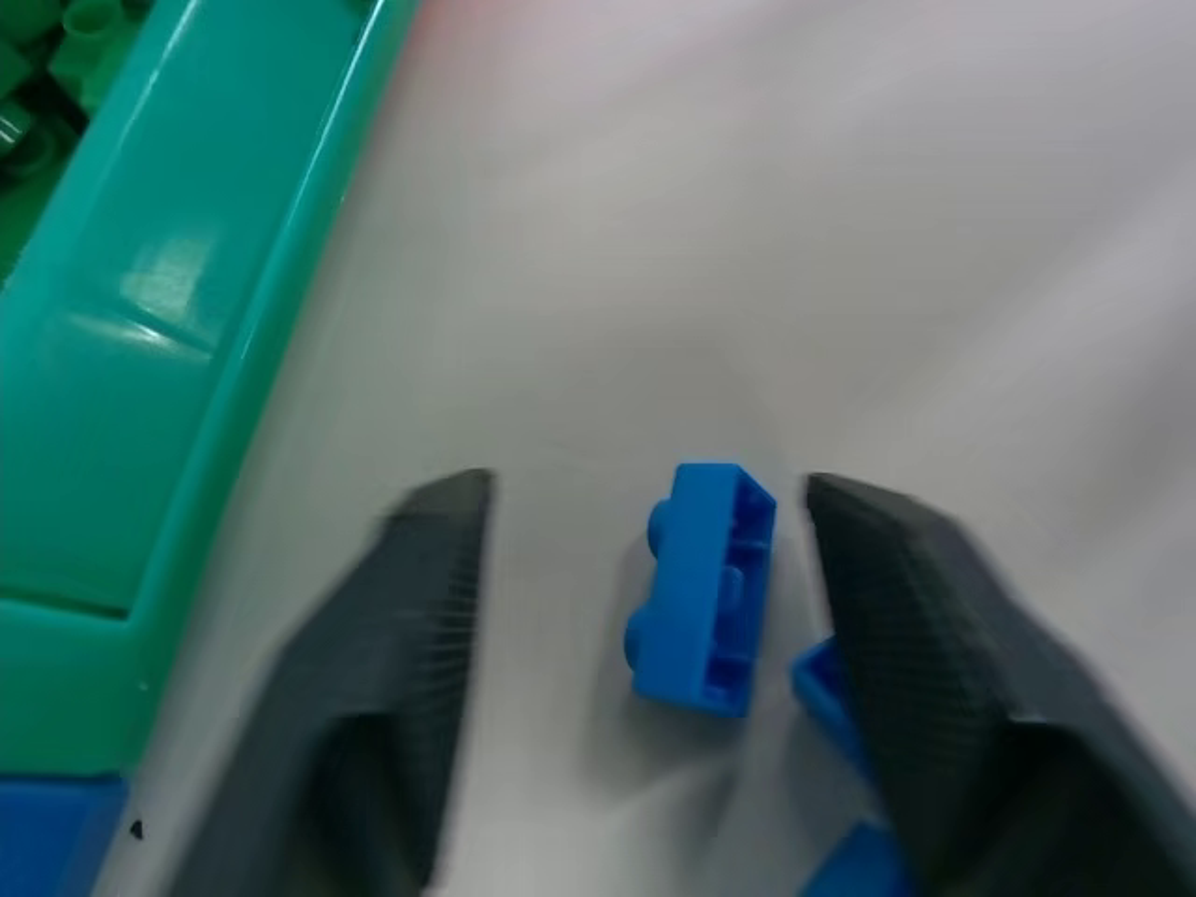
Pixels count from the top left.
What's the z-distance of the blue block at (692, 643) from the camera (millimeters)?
89 millimeters

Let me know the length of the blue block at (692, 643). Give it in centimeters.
3.1 centimeters

